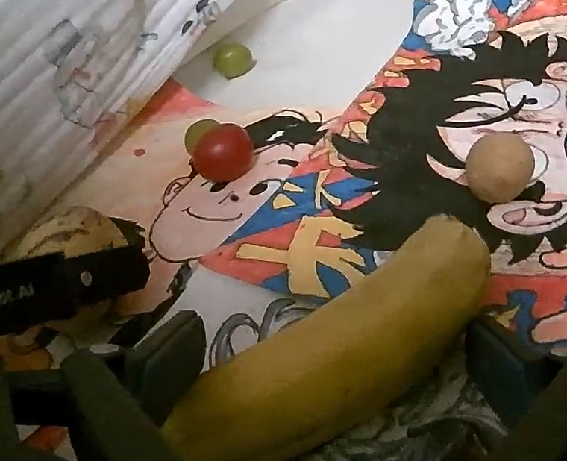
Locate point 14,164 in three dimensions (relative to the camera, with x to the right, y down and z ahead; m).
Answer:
(-0.143, -0.033, 0.270)

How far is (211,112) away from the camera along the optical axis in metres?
0.357

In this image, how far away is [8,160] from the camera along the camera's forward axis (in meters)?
0.266

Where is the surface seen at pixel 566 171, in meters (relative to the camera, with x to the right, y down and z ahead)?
(0.113, -0.023, 0.203)

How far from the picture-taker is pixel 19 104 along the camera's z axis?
264mm

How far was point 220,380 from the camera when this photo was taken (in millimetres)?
141

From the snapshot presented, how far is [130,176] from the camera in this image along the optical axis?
0.324 meters

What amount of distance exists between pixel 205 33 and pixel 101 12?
10.3cm

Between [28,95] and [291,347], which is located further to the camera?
[28,95]

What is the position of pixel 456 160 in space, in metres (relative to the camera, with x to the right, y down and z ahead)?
(0.075, -0.030, 0.233)

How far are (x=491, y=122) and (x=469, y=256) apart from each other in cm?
11.7

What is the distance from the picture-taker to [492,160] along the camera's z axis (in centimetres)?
19.4

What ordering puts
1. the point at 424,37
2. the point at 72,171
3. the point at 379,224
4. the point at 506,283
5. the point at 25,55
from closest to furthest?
the point at 506,283 → the point at 379,224 → the point at 25,55 → the point at 72,171 → the point at 424,37

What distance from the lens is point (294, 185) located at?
0.861 feet

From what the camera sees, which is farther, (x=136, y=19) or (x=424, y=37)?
(x=424, y=37)

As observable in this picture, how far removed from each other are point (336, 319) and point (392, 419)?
35 millimetres

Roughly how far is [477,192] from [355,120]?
10.6 cm

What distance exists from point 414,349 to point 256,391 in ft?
0.139

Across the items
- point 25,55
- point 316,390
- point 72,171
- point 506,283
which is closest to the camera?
point 316,390

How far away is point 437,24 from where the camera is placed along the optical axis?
34.3 cm

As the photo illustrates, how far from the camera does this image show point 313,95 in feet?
1.100

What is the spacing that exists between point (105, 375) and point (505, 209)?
16.4cm

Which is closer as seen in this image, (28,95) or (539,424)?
(539,424)
